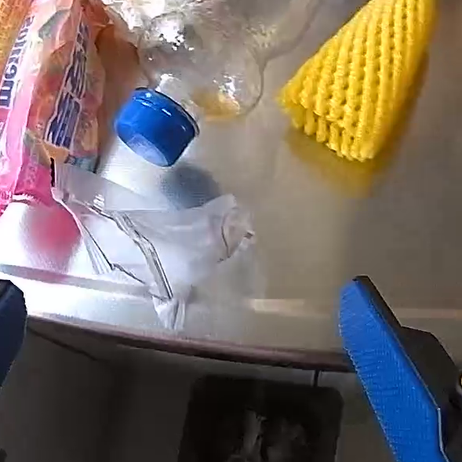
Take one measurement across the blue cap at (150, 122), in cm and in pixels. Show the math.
True size ≈ 3.0 cm
Opposite edges: (125, 103), (184, 149)
Apparent size = √((184 − 125)² + (149 − 103)²) = 75 px
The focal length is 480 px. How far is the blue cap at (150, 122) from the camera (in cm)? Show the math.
Depth = focal length × true size / apparent size = 480 × 3.0 / 75 = 19.2 cm
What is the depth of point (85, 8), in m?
0.24
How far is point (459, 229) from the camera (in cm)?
16.8
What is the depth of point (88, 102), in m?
0.24
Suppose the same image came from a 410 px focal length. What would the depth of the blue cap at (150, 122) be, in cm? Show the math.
Depth = focal length × true size / apparent size = 410 × 3.0 / 75 = 16.4 cm
